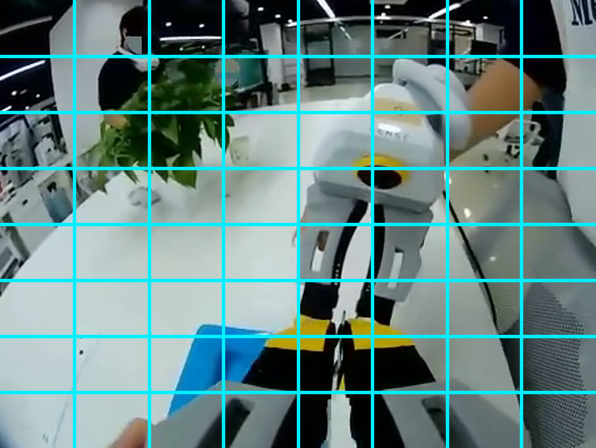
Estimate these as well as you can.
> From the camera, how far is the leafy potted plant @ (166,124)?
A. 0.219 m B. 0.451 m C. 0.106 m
B
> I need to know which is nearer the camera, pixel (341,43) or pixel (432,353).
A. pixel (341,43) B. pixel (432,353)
B
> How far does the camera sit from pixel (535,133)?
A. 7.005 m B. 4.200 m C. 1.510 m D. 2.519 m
C
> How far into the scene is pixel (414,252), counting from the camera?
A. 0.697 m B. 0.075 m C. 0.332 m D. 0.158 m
D
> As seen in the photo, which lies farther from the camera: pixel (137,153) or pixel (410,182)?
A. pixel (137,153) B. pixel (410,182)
A
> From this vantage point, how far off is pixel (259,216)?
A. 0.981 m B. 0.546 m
B
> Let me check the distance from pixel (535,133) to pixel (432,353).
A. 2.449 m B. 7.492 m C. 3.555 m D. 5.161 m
A
